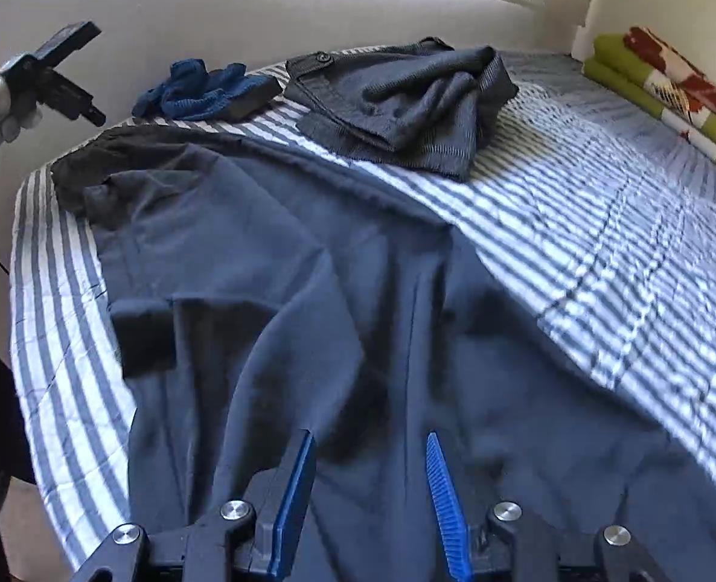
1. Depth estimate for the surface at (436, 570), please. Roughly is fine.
0.14 m
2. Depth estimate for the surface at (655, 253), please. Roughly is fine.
0.32 m
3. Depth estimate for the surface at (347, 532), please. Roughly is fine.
0.15 m
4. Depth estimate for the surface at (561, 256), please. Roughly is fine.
0.29 m
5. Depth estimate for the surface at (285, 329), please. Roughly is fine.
0.21 m
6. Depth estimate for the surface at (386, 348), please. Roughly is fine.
0.22 m
